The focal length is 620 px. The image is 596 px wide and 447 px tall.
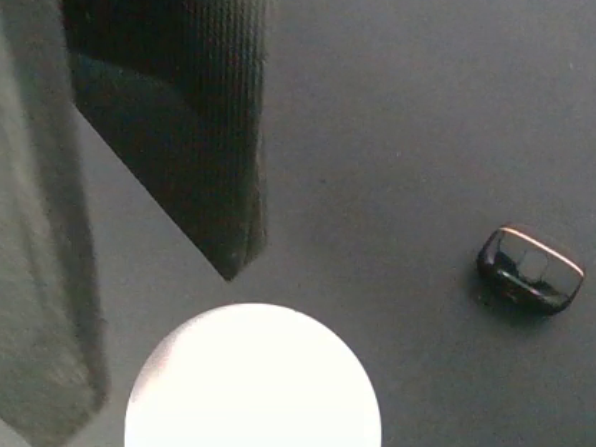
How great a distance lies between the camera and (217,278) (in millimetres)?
353

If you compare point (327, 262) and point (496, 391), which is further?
point (327, 262)

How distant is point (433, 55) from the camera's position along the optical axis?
1.546 feet

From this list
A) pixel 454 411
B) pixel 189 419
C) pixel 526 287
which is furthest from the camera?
pixel 526 287

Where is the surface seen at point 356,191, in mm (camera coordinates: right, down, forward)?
(35, -20, 396)

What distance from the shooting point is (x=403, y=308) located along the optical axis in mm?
352

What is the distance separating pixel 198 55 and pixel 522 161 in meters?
0.352

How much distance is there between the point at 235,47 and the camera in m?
0.105

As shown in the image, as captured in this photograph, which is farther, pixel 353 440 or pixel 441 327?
pixel 441 327

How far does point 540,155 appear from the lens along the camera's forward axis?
1.388 ft

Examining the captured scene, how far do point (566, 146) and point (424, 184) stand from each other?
102 mm

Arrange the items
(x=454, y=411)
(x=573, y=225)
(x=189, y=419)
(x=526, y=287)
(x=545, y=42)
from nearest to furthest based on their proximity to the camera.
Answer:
(x=189, y=419) < (x=454, y=411) < (x=526, y=287) < (x=573, y=225) < (x=545, y=42)

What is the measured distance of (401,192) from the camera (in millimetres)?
397

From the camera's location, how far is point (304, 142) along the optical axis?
0.415m

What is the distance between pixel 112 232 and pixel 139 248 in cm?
2.1

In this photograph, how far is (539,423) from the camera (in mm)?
322

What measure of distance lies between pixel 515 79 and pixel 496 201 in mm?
113

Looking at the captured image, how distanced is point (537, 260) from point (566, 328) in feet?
0.137

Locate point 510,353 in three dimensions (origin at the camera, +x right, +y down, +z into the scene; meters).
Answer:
(0.113, 0.070, 0.342)

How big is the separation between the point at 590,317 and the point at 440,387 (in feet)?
0.324

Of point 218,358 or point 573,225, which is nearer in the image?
point 218,358

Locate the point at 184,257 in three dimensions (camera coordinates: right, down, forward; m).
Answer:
(-0.067, 0.020, 0.359)

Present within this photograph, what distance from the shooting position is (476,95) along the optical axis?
0.450 meters
